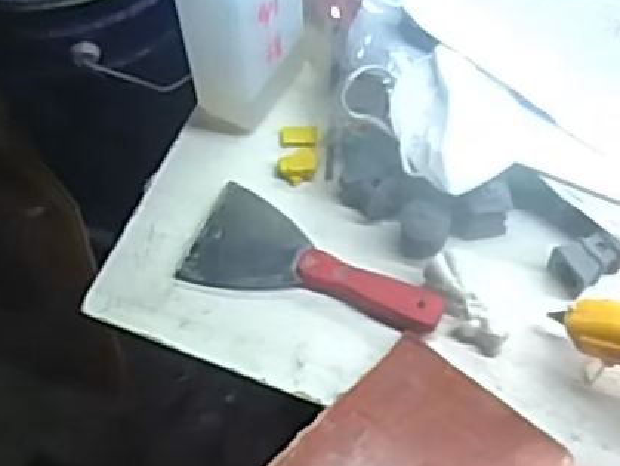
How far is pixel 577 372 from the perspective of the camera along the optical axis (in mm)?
691

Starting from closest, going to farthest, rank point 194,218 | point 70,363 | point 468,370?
1. point 468,370
2. point 194,218
3. point 70,363

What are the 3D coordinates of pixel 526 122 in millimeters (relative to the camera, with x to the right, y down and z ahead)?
(172, -89, 702)

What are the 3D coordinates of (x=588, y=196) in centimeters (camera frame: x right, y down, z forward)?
(22.1, -3.0, 70.7)

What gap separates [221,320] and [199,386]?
0.903m

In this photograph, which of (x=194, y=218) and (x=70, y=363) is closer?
(x=194, y=218)

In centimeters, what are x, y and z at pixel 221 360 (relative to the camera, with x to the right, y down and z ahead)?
(-7.0, 9.9, 69.7)

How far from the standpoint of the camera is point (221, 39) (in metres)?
0.703

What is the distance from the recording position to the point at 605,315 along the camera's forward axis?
0.623 metres

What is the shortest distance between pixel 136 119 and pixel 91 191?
105mm

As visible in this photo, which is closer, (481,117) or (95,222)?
(481,117)

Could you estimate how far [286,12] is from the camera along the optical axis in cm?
72.8

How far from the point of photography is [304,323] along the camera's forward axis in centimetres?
70.5

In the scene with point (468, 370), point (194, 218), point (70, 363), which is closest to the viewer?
point (468, 370)

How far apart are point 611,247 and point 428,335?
0.161 meters

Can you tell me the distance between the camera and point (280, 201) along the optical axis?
757 millimetres

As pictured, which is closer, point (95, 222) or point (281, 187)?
point (281, 187)

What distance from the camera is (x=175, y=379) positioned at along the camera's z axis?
1.572m

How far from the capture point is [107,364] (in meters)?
1.544

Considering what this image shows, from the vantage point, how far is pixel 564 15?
76.0 cm

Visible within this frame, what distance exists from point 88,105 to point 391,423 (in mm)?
541

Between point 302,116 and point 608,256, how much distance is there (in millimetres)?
288

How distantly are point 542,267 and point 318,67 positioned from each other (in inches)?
10.85
